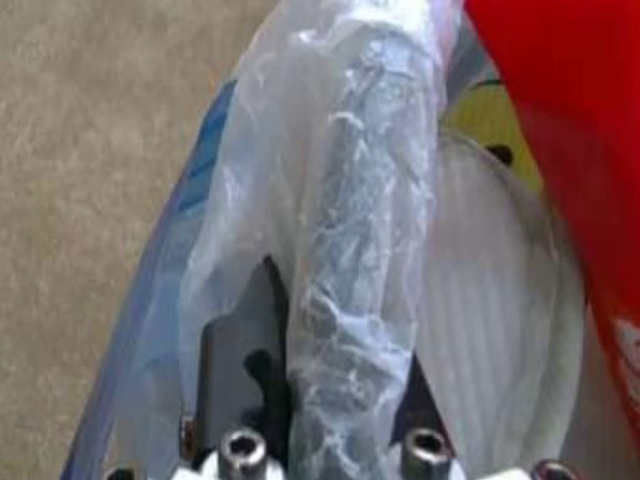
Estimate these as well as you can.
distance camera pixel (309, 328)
9.9 cm, roughly.
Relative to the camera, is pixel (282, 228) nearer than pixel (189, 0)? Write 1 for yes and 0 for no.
1
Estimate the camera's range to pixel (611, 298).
14.1 cm.
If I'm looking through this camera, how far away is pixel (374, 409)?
Pixel (374, 409) sits about 9.6 cm away.
